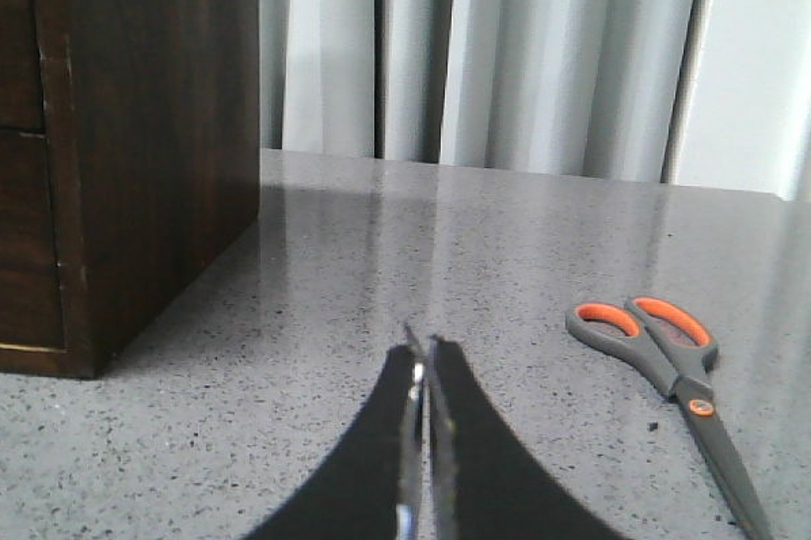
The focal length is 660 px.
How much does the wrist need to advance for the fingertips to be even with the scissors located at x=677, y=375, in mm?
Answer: 180 millimetres
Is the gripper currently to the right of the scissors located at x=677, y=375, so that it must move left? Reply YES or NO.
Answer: NO
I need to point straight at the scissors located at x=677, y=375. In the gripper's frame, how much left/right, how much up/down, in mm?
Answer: 127 millimetres right and 121 millimetres down
